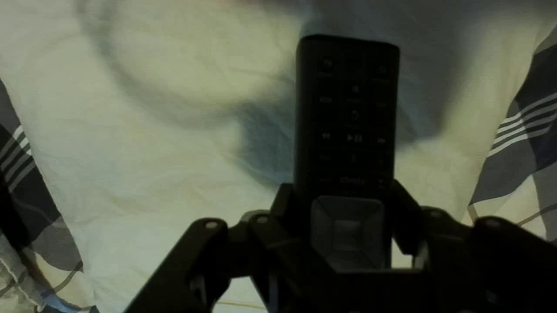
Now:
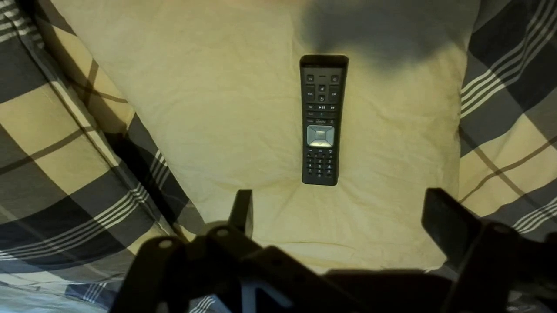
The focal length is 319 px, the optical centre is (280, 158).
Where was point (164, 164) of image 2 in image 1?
[27, 151]
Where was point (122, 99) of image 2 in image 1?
out of view
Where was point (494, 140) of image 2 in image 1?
[493, 200]
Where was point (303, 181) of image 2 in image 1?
hidden
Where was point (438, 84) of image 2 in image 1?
[493, 112]
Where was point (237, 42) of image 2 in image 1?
out of view
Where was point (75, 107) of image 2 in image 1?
out of view
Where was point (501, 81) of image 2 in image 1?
[525, 131]
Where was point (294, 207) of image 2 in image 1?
hidden
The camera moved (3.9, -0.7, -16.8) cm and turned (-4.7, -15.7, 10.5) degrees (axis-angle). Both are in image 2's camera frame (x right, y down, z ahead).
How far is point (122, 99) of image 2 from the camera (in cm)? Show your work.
Same point in image 1: out of view, so can't triangulate
Depth: about 50.5 cm
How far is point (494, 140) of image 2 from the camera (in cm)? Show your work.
Same point in image 1: (493, 200)
Lens distortion: small
With the camera's turn undone = (493, 200) rotated by (4.7, 15.7, -10.5) degrees = (654, 122)
Shift in x = 654 - 494 = 160 px
Pixels from centre = 654 - 280 = 374 px
Depth = (focal length * move right - pixels from centre * move ahead) / shift = (319 * 3.9 - 374 * (-16.8)) / 160 = (1244.1 - (-6283.2)) / 160 = 7527.3 / 160 = 47.0 cm
